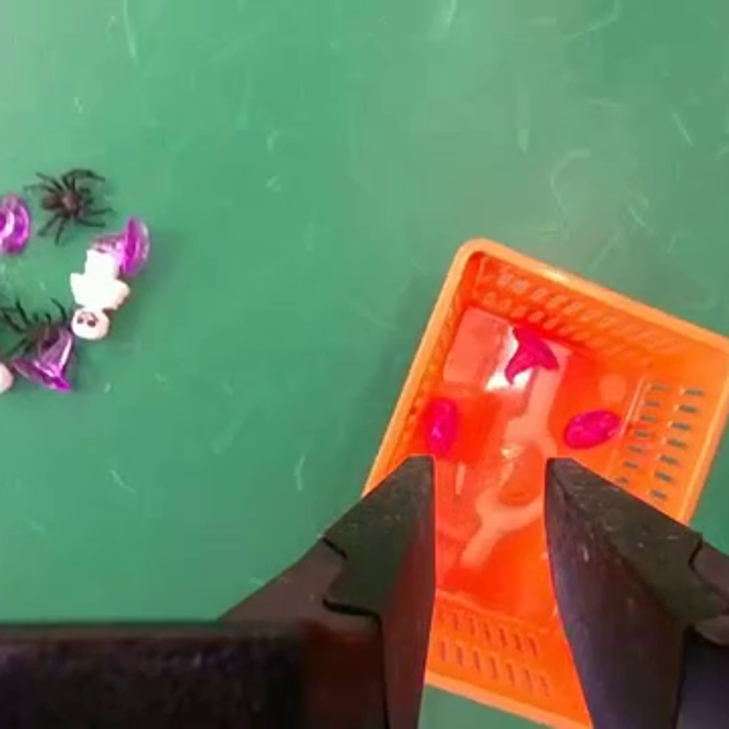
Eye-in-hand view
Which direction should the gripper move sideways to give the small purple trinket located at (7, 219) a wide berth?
right
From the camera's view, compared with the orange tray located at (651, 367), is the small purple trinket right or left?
left
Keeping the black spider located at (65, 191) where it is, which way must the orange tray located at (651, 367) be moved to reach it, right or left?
left
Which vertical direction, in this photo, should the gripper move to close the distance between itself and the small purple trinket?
up
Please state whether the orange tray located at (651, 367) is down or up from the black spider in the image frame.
down
